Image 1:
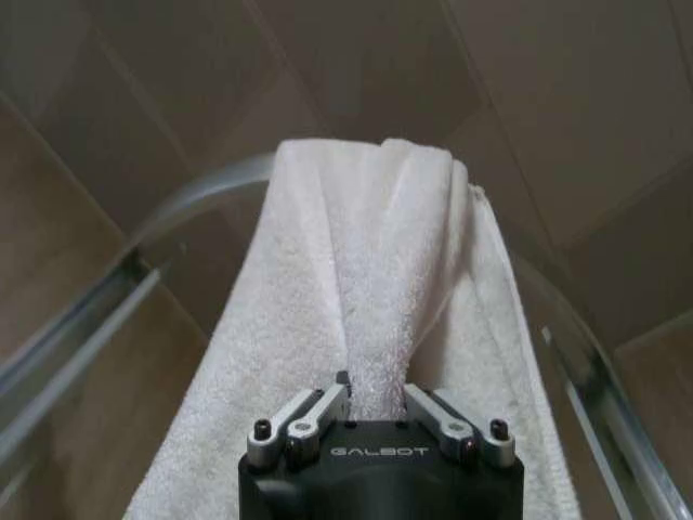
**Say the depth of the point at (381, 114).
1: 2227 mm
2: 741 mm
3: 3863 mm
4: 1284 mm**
2

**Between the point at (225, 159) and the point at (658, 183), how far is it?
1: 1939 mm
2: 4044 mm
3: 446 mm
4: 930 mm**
4

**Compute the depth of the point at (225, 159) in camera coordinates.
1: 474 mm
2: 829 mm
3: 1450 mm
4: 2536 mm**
2

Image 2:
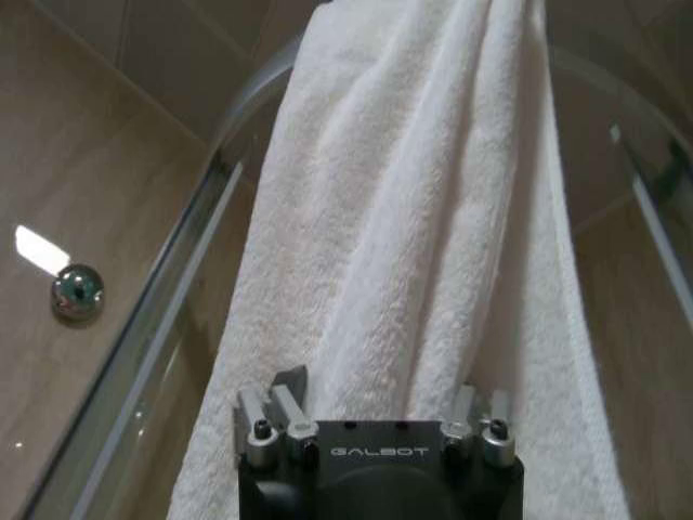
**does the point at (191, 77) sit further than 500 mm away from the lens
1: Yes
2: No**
1

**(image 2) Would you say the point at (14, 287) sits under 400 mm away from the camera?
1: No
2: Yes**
1

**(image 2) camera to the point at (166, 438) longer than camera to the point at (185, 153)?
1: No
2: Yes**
1

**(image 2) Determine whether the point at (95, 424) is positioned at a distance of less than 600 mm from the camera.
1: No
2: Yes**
2

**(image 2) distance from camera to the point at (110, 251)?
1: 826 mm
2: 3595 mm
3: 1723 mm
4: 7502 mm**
1

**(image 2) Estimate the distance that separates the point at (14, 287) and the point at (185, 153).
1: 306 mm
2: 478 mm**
2

